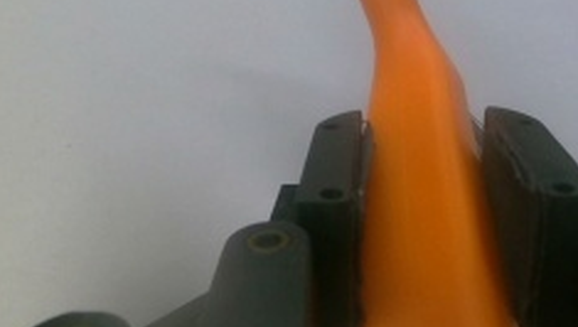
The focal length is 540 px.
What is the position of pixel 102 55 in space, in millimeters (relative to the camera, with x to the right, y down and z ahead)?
(-80, -48, 246)

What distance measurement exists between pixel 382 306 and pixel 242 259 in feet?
0.077

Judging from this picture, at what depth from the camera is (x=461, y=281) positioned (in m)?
0.076

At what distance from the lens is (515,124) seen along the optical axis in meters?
0.094

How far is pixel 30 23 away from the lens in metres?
0.269

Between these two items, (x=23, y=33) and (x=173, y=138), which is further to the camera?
(x=23, y=33)

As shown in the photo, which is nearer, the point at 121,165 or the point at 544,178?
the point at 544,178

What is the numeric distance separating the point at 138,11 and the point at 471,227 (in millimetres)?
230

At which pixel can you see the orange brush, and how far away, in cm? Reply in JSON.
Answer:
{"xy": [409, 197], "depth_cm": 8.9}

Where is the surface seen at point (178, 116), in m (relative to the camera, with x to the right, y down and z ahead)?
(-0.041, -0.018, 0.212)

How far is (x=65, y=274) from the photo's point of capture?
0.551 feet

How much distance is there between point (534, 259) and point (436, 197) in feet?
0.063

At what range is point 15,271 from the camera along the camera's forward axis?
6.71 inches

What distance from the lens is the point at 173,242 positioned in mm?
172

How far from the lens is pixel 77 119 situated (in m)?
0.217

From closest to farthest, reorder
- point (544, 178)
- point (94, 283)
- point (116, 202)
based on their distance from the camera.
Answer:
point (544, 178) → point (94, 283) → point (116, 202)

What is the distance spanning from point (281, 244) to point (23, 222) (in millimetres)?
138

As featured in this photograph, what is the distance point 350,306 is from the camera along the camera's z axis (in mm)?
80
